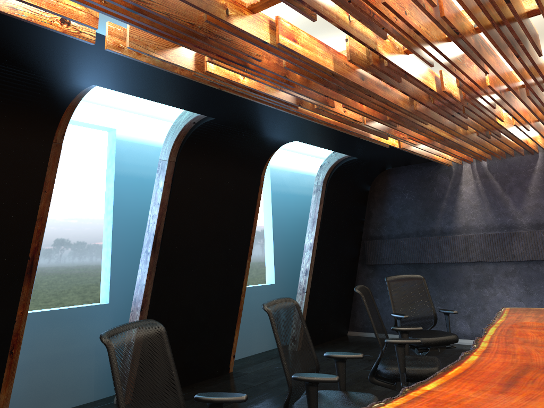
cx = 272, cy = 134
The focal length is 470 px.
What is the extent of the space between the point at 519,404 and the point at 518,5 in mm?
2270

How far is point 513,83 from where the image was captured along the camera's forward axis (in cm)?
432

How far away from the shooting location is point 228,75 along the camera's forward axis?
3.72m

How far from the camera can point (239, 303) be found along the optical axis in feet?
21.2

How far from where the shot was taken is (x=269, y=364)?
6781mm

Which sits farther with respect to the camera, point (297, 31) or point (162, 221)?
point (162, 221)

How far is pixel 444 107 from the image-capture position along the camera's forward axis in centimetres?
481

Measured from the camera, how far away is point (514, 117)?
523cm

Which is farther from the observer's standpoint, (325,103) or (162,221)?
(162,221)

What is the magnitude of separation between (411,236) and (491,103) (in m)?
4.39

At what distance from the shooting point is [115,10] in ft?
8.61

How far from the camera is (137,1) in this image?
257 cm

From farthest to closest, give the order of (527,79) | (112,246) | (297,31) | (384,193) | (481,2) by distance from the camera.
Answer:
(384,193) → (112,246) → (527,79) → (297,31) → (481,2)

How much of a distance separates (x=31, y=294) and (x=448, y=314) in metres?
4.56

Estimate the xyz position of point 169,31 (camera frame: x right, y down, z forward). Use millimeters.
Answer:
(-644, -646, 2920)

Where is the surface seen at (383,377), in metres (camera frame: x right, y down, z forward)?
(1.02, 2.22, 4.25)

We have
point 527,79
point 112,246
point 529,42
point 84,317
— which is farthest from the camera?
point 112,246

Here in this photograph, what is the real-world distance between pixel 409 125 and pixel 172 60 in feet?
9.93

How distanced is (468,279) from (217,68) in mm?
6266

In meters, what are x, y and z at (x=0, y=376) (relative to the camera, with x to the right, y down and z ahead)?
(-2.39, 2.14, 4.11)

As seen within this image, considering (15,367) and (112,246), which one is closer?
(15,367)

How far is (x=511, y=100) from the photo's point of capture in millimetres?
4856

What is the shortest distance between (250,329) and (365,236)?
287 cm
